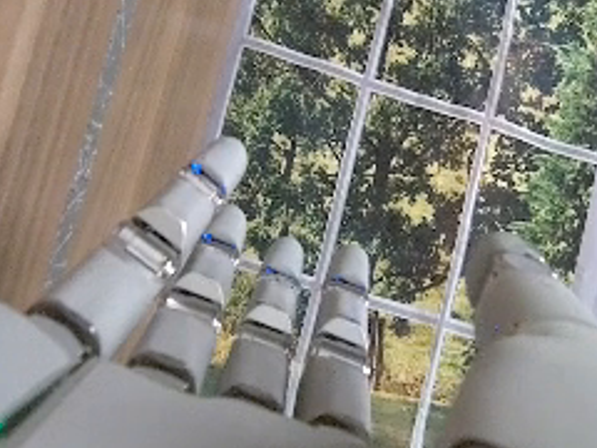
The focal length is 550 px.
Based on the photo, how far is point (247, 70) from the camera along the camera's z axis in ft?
1.824

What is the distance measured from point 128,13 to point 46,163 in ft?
0.315

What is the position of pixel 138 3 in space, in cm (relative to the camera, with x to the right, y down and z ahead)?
(-8.7, -10.9, 30.8)

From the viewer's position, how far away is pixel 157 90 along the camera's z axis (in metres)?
0.382

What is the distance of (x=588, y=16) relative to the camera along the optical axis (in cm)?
61.4

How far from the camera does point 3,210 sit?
218 mm

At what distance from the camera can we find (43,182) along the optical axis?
246 millimetres

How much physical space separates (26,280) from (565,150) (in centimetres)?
53.2

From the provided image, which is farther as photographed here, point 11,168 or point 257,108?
point 257,108

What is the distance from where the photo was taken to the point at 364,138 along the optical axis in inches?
22.08

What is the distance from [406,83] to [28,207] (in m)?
0.424

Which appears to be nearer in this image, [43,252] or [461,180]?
[43,252]

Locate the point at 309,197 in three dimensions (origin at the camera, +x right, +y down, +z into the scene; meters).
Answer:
(0.011, -0.022, 0.544)

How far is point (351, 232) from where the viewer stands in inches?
21.42

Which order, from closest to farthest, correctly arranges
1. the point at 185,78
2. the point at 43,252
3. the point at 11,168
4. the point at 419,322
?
the point at 11,168 → the point at 43,252 → the point at 185,78 → the point at 419,322

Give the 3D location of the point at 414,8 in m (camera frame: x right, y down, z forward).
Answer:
(0.119, -0.202, 0.588)

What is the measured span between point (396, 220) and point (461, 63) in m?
0.168

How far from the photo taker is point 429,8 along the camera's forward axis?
59.0cm

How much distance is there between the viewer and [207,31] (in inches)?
18.59

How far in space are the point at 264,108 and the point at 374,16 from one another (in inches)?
5.71

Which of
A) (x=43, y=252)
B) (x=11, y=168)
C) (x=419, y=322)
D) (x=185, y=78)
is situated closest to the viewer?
(x=11, y=168)

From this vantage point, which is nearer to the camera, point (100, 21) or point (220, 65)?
point (100, 21)

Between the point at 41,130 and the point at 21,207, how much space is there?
0.101 ft
